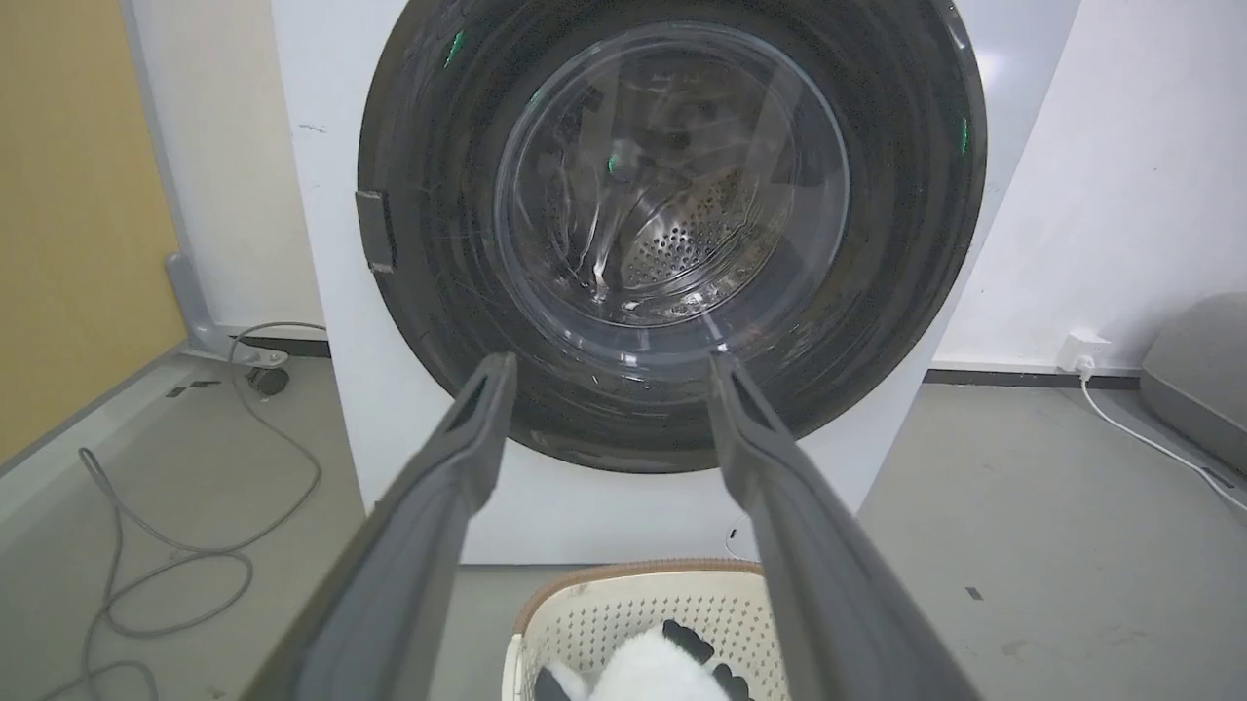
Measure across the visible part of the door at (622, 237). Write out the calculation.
Real size ≈ 48.9 cm
Endpoints: (362, 237), (971, 237)
Apparent size = 971 - 362 = 609 px
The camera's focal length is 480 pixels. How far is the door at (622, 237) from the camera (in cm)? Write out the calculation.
Distance from the camera = focal length · real size / apparent size = 480 · 48.9 / 609 = 38.5 cm
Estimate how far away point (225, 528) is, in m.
0.656
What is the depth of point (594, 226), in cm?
46.1
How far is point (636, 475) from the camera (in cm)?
55.3
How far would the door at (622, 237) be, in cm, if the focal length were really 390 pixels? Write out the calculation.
Distance from the camera = focal length · real size / apparent size = 390 · 48.9 / 609 = 31.3 cm
